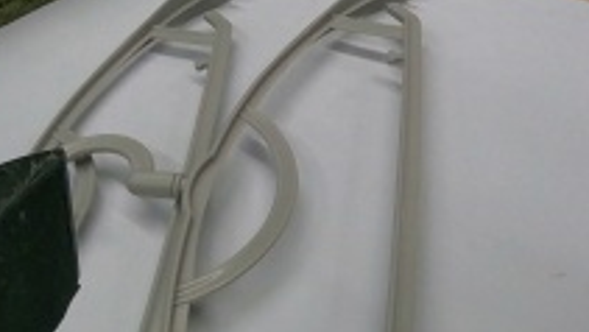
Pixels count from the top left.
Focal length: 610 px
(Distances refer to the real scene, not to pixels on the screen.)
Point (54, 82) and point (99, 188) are 111 mm apart.
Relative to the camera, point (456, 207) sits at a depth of 286 mm.
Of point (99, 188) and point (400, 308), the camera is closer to point (400, 308).
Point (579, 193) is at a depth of 286 mm.
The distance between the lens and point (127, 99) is 366 mm.
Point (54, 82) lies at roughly 385 mm from the camera.
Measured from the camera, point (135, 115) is 354 mm away.
